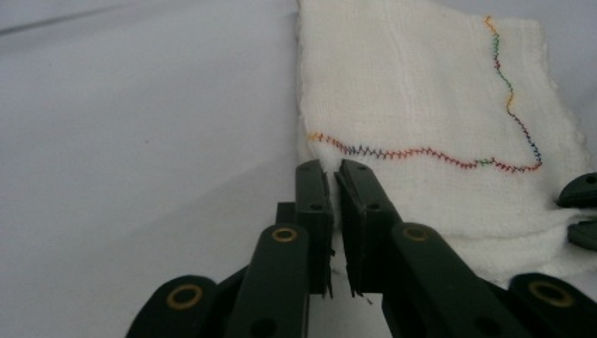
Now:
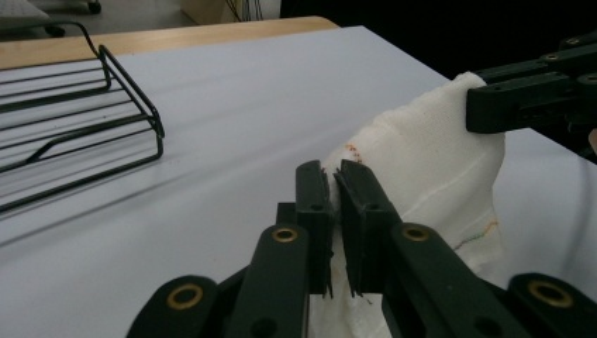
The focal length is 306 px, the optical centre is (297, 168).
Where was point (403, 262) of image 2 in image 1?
on the gripper
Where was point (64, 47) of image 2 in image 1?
out of view
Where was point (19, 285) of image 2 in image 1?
out of view
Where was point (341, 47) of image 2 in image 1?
out of view
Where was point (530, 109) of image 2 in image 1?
moved
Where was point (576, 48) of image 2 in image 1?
moved
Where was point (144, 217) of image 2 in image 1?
[32, 65]
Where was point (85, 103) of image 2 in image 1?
out of view
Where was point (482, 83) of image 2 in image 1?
moved
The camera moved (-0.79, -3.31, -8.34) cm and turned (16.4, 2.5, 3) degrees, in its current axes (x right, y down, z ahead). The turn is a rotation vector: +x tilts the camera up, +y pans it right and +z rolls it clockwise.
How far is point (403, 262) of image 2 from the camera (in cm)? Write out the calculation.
Same point in image 1: it moves with the camera, so can't triangulate
Estimated depth ~ 6.2 cm
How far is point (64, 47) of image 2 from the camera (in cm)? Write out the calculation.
Same point in image 1: out of view, so can't triangulate
Estimated depth ~ 34.9 cm
